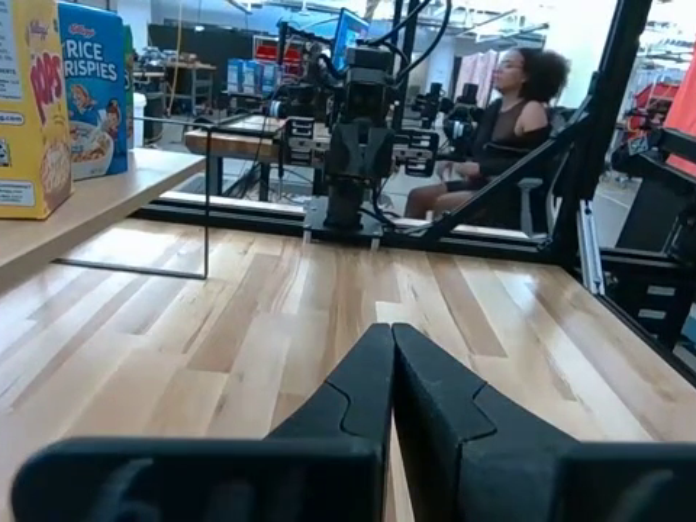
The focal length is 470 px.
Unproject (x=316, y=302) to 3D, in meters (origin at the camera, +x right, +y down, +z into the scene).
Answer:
(-0.036, 0.048, 0.546)

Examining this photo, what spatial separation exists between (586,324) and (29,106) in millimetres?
582

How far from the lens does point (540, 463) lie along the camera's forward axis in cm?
4.1

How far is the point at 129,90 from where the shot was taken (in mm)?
392

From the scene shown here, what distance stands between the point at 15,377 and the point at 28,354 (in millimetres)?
33

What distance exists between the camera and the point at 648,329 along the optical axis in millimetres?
788

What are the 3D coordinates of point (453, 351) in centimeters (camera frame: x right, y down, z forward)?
(10.6, 9.2, 47.4)

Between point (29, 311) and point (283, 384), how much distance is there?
266 millimetres

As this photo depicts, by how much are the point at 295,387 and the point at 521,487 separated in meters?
0.362

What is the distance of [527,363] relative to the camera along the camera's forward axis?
0.468 m

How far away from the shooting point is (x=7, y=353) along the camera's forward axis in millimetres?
388

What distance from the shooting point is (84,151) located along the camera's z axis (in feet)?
1.182

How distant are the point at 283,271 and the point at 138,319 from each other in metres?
0.202

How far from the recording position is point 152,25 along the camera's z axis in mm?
4594

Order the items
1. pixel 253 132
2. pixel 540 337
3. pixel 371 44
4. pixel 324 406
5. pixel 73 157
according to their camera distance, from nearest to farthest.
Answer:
pixel 324 406
pixel 73 157
pixel 540 337
pixel 371 44
pixel 253 132

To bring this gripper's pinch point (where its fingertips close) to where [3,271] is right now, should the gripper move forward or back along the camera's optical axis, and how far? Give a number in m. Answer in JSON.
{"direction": "forward", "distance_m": 0.104}

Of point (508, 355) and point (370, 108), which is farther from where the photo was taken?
point (370, 108)

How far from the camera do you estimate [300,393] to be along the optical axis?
0.384m

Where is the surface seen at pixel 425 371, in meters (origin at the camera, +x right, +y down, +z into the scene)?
(0.013, 0.019, 0.080)

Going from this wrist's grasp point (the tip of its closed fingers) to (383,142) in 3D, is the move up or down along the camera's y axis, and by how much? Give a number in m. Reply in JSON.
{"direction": "up", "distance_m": 0.154}

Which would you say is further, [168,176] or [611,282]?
[611,282]

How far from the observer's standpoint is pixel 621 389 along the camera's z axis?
1.449 ft

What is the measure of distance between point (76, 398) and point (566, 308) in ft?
1.818

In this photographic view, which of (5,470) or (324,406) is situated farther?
(5,470)

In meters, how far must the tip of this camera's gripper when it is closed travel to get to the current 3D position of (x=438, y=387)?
0.036

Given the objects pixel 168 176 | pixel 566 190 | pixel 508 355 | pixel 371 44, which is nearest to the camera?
pixel 168 176

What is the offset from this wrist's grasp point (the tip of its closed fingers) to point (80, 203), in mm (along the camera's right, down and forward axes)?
(-186, -57, 197)
